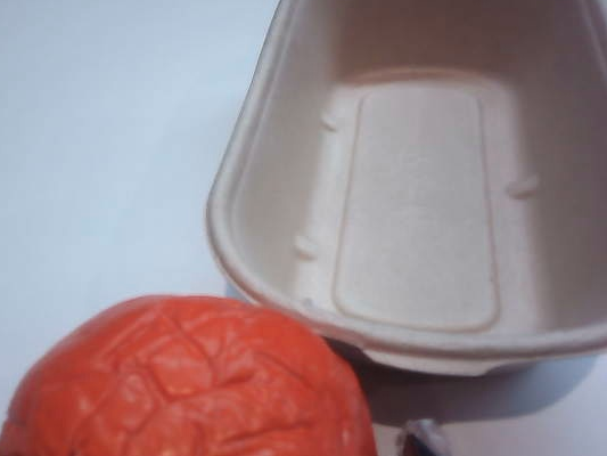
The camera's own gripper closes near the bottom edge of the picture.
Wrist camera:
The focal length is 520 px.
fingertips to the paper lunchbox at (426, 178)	14.0 cm
